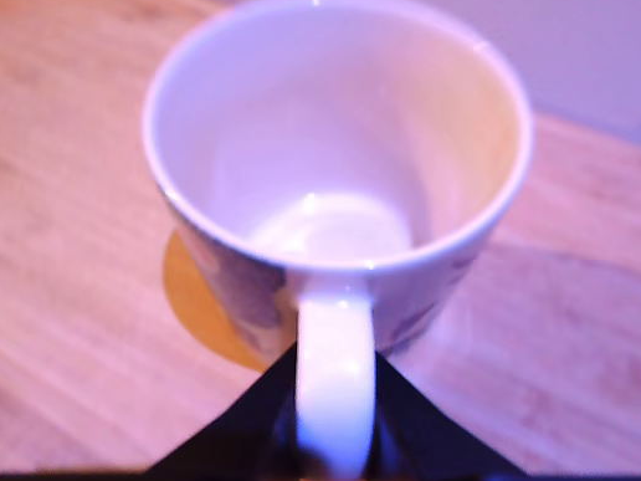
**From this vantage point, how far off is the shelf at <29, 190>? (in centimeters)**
23 cm.

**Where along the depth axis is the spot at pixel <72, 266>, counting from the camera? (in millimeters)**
203 mm.

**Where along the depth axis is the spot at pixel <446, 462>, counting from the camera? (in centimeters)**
8 cm.

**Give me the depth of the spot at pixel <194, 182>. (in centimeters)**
14 cm.

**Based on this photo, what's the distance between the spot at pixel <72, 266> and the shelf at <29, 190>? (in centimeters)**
5 cm.

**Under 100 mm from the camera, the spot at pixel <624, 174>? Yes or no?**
No.

